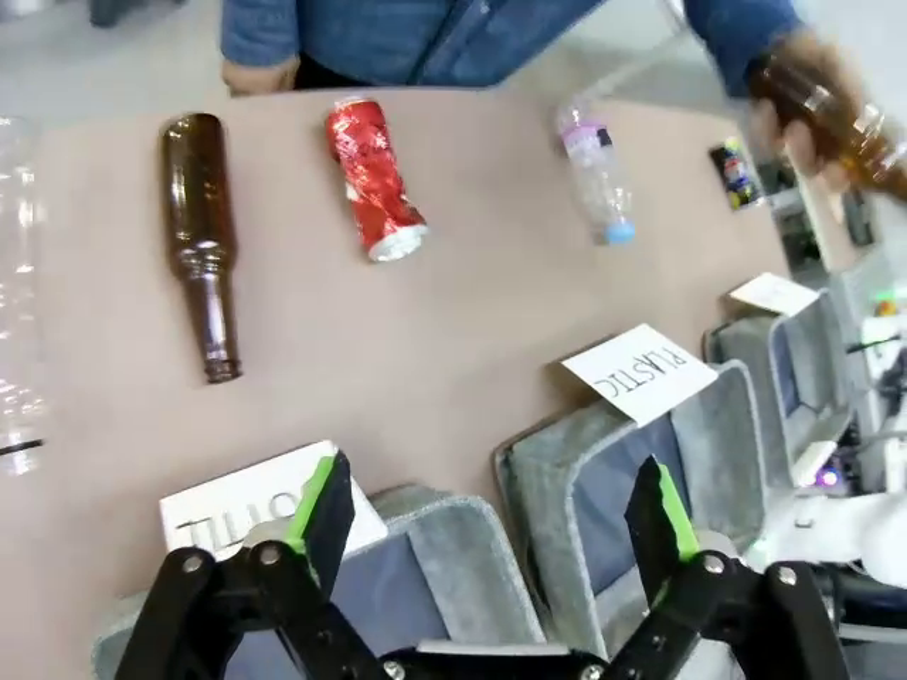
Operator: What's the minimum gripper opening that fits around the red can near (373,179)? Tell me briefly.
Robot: Probably around 0.044 m.
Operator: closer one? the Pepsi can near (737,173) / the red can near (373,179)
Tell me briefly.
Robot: The red can.
